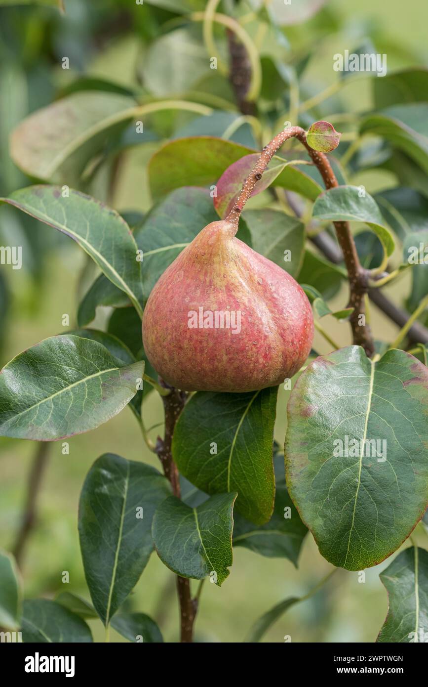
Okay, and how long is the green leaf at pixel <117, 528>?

7.5cm

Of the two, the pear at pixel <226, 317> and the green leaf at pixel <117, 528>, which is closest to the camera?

the pear

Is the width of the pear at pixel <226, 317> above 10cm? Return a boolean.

false

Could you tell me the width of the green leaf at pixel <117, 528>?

3.3cm

